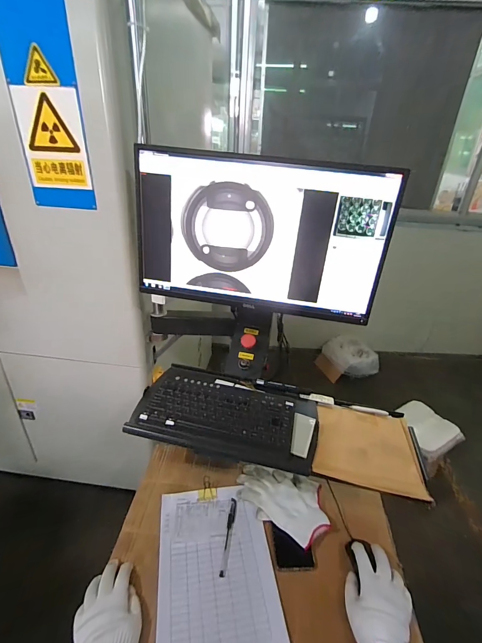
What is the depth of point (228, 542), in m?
0.646
